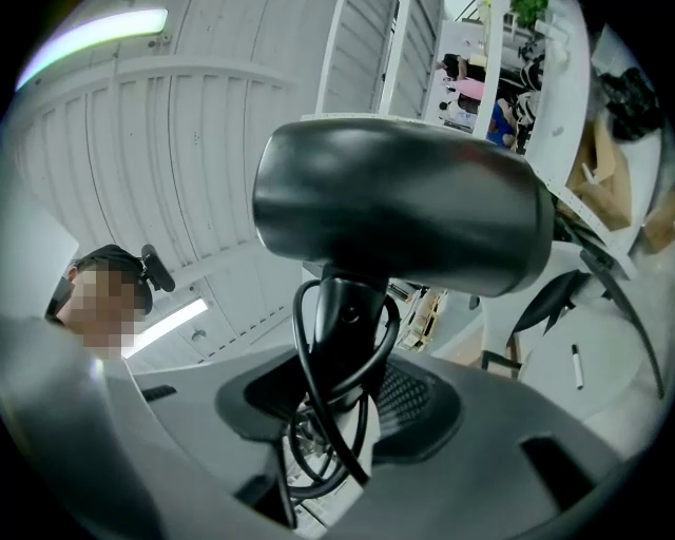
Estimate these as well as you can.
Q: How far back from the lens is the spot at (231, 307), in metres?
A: approximately 2.20m
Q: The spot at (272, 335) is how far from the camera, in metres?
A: approximately 2.89m
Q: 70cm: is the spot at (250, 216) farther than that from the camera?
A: yes
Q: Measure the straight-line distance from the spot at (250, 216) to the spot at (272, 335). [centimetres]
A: approximately 230cm
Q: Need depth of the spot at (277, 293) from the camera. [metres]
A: approximately 2.94m
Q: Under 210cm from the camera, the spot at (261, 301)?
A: no
